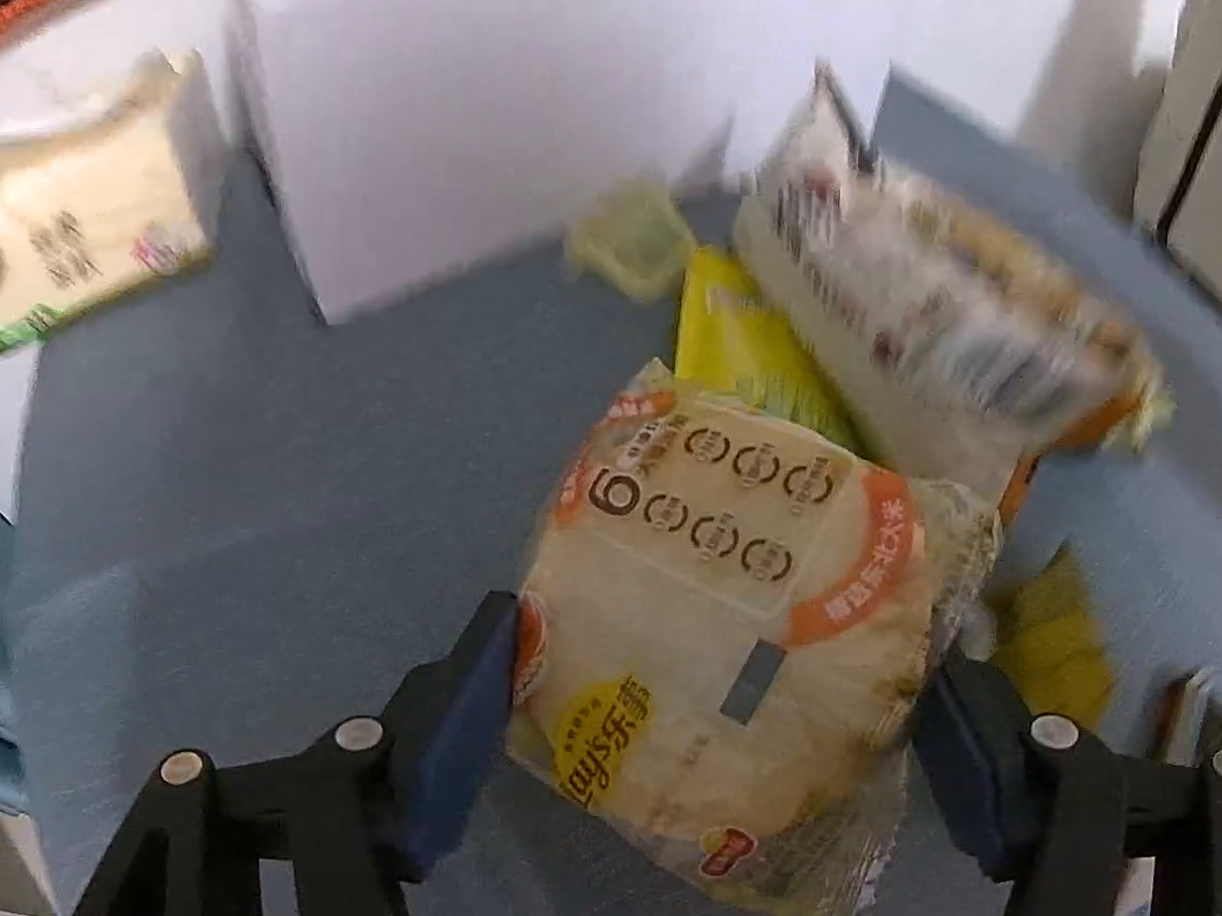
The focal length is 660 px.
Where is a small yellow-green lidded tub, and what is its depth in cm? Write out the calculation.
Location: (631, 234)
Opposite edges: (587, 210), (687, 263)
Apparent size = √((687 - 587)² + (263 - 210)²) = 113 px
Real size ≈ 4.0 cm
Depth = focal length × real size / apparent size = 660 × 4.0 / 113 = 23.4 cm
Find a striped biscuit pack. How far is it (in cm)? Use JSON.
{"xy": [947, 320], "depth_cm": 15.1}
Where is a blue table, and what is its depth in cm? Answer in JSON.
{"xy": [239, 502], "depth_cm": 15.8}
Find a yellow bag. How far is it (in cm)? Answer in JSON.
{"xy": [744, 352], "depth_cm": 19.8}
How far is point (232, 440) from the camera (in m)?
0.169
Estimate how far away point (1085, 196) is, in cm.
36.2
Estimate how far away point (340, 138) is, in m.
0.161
